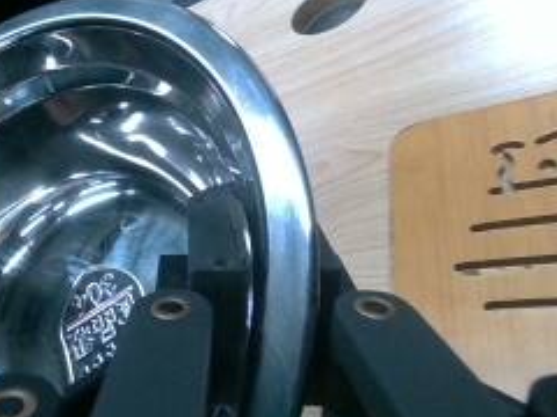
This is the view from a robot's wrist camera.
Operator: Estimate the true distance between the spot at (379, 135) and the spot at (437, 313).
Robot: 9.2 centimeters
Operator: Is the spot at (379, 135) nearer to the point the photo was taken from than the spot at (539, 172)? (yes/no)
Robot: no
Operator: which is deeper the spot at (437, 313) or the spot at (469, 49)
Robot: the spot at (469, 49)
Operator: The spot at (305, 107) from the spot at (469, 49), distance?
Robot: 8.1 centimeters
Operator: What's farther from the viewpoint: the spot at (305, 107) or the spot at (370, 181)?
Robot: the spot at (305, 107)
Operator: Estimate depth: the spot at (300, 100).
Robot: 28.1 centimeters
